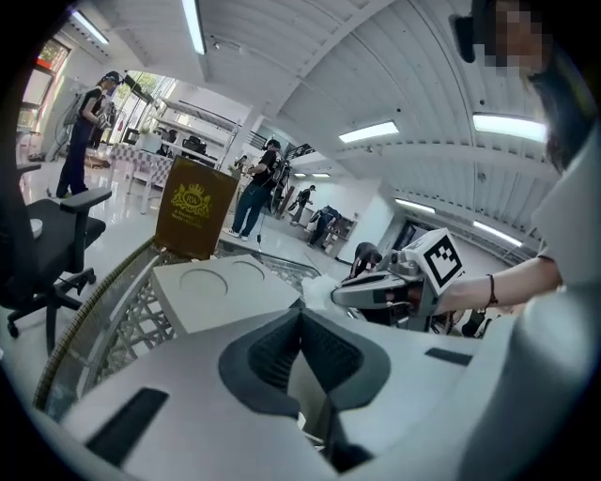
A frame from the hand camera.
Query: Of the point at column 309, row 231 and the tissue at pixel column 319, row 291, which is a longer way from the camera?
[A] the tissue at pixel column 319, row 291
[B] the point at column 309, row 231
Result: [B]
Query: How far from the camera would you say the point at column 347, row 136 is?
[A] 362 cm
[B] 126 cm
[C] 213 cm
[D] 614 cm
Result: [C]
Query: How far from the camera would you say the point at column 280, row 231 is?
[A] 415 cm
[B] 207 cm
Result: [A]
